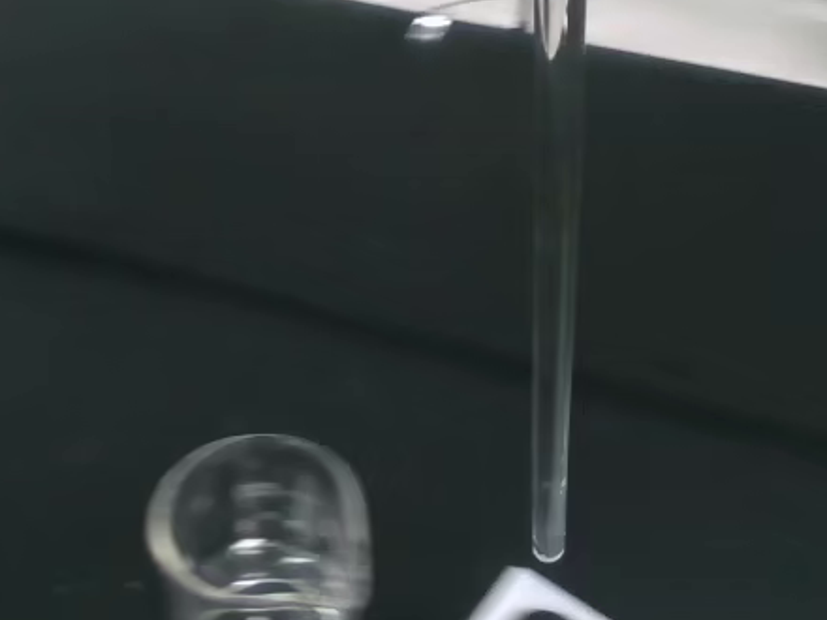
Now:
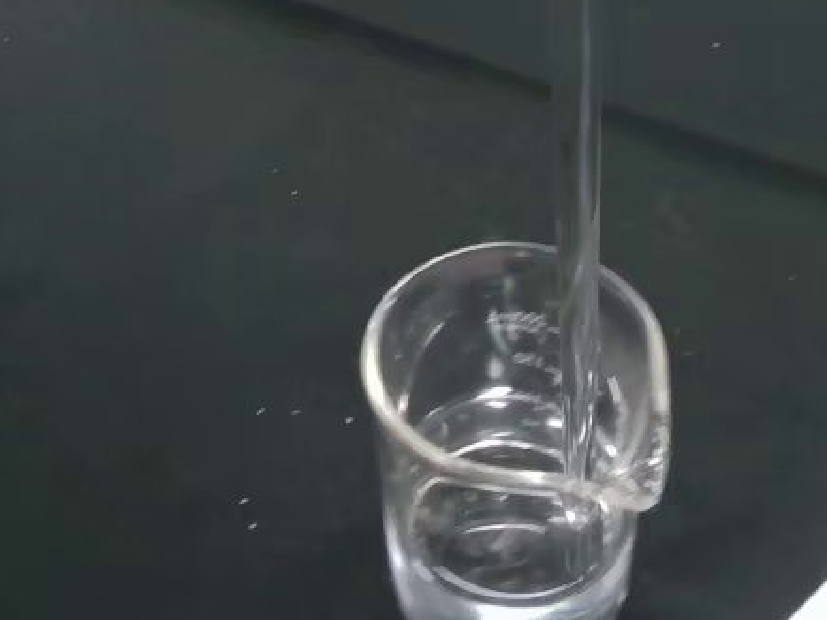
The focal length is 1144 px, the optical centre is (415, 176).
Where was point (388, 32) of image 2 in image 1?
[126, 257]
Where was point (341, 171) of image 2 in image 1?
[102, 382]
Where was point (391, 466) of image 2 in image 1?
[176, 609]
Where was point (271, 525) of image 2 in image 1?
out of view
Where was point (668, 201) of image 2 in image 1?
[360, 374]
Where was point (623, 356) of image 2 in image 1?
[334, 504]
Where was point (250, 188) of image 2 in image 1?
[26, 406]
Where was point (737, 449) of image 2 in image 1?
[423, 556]
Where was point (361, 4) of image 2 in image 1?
[101, 234]
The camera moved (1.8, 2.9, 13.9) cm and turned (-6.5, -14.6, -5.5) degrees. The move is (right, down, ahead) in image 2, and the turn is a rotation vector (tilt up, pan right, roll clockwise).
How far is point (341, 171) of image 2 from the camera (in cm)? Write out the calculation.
Match in image 1: (102, 382)
Lens distortion: small
Without the rotation = (102, 382) rotated by (6.5, 14.6, 5.5) degrees = (392, 229)
Disparity in y = 229 - 171 = 58 px
Pixels from centre = 229 - 176 = 53 px
Depth = (focal length * move down - pixels from centre * move ahead) / disparity = (1144 * 2.9 - 53 * 13.9) / 58 = (3317.6 - 736.7) / 58 = 2580.9 / 58 = 44.5 cm
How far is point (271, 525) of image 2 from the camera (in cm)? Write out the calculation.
Match in image 1: out of view, so can't triangulate
Estimated depth ~ 33.5 cm
